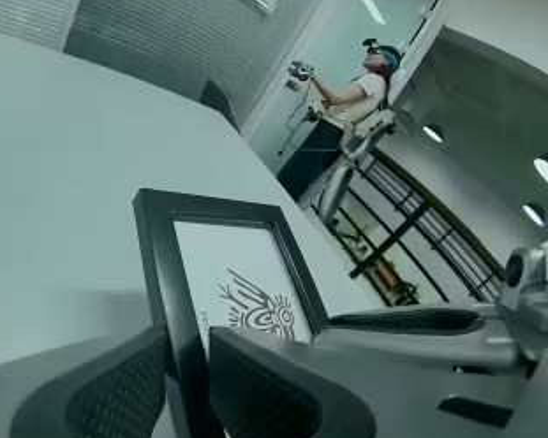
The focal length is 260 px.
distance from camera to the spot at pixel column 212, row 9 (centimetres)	106
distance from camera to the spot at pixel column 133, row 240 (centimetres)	24
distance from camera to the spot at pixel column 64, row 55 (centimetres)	48
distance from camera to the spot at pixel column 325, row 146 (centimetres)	188
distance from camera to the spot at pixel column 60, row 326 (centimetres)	14
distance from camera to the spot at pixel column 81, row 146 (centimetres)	29
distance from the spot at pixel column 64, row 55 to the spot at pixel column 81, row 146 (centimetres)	47
